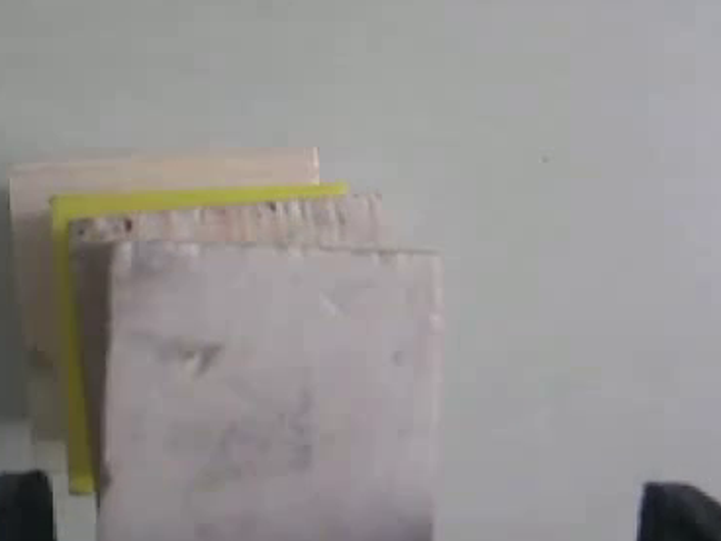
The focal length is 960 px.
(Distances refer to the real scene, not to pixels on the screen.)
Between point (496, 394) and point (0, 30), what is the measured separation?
0.699 ft

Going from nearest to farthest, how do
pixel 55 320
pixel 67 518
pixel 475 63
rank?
pixel 55 320
pixel 67 518
pixel 475 63

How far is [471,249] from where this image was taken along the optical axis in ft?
1.162

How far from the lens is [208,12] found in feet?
1.089

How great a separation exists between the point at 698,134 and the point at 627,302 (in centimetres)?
7.0

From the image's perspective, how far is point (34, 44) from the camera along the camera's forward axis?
0.320 meters

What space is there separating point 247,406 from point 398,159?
24.5cm

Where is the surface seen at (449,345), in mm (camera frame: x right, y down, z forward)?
(33, 28, 353)

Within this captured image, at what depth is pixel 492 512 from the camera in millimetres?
358

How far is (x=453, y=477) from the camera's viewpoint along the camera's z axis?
354 millimetres

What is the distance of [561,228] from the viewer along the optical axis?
0.362 metres

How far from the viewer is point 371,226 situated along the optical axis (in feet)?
0.504

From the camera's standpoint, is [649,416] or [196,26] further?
[649,416]

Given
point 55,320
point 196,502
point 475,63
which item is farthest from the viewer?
point 475,63

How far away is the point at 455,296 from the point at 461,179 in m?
0.043

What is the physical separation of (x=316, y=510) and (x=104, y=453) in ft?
0.082

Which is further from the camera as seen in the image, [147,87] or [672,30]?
[672,30]

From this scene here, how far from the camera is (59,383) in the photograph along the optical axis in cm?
24.6

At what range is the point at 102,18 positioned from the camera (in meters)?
0.324

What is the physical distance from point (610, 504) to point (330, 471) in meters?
0.282

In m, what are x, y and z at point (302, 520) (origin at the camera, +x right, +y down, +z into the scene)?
(-0.007, 0.029, 0.112)

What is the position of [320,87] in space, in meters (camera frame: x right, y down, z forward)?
(-0.014, -0.065, 0.341)

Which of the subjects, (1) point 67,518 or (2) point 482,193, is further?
(2) point 482,193
